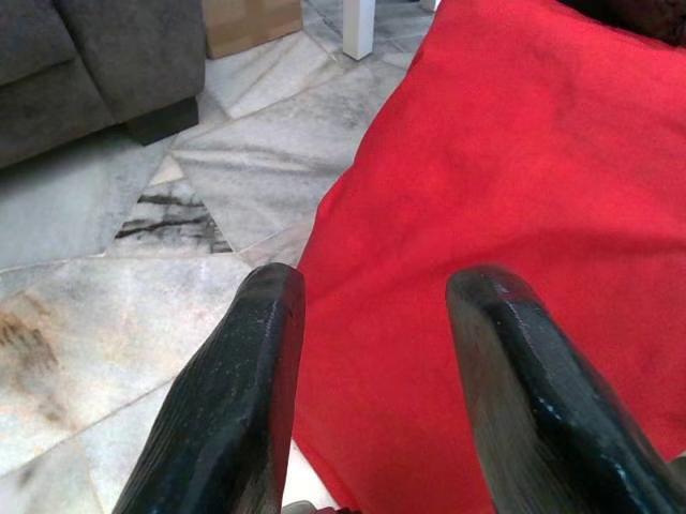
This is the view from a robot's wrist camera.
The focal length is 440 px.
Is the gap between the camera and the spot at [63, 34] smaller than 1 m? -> yes
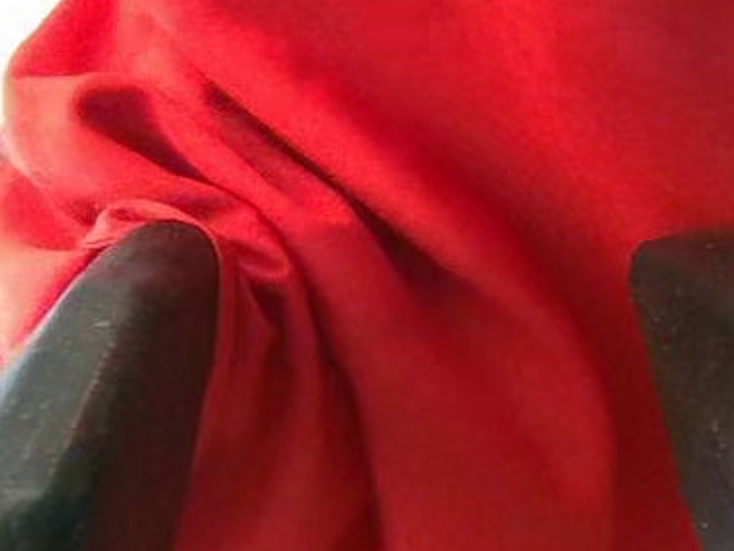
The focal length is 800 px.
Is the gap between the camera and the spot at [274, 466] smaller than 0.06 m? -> no
